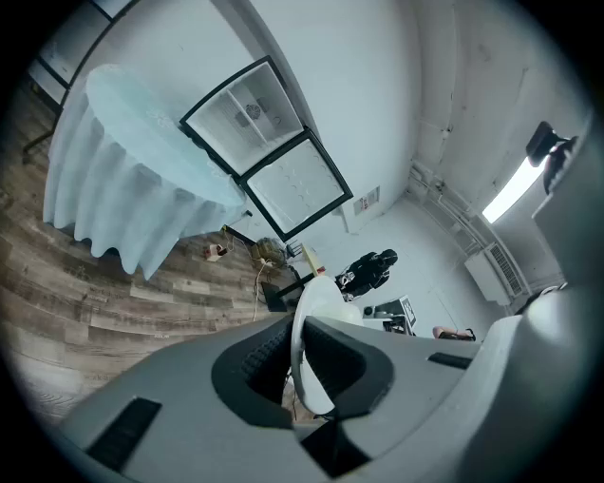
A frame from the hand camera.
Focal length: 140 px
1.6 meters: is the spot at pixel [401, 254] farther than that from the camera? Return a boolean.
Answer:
true
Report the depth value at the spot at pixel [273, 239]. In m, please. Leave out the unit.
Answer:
2.20
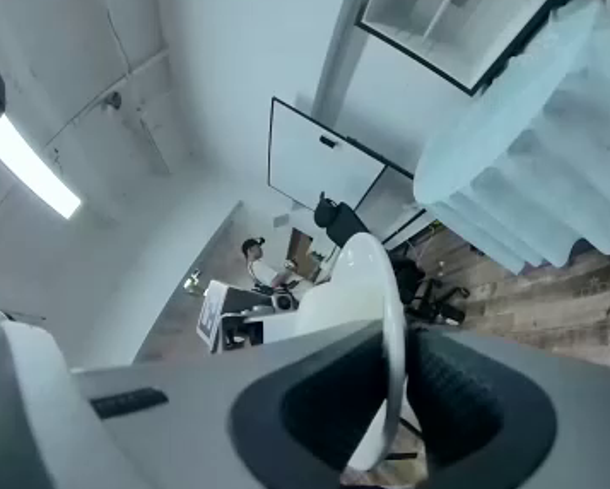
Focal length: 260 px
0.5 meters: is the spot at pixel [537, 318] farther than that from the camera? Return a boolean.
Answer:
true
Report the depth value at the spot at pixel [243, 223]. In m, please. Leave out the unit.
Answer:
3.80
